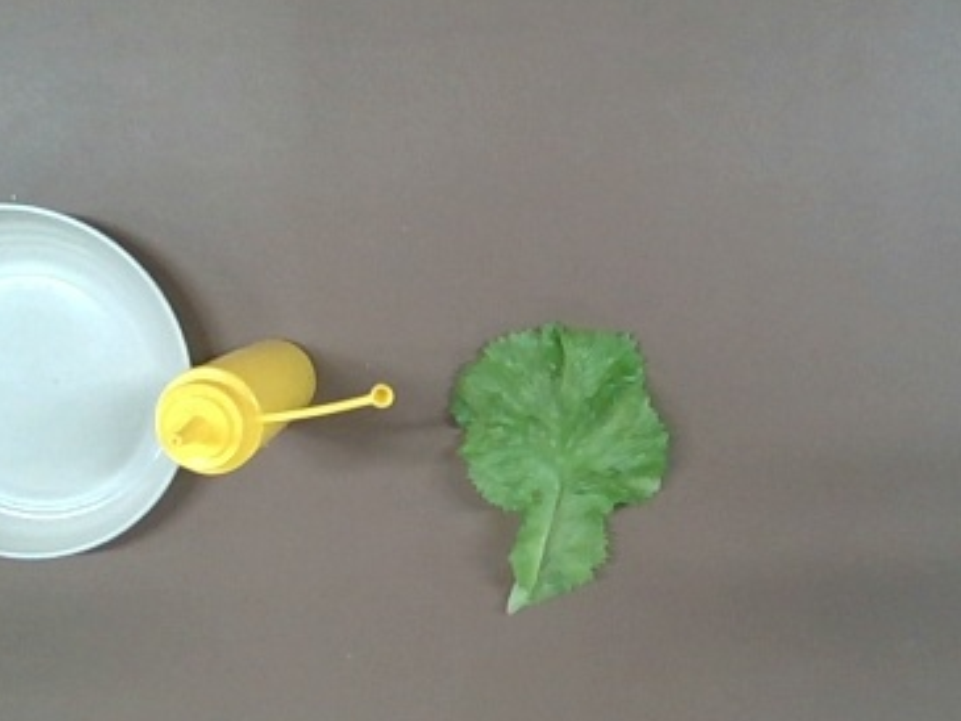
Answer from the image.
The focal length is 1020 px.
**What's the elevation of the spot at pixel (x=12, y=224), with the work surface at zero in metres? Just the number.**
0.018

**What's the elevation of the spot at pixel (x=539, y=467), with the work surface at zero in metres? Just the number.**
0.018

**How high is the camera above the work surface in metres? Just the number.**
0.576

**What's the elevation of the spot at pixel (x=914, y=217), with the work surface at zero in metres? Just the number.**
0.000

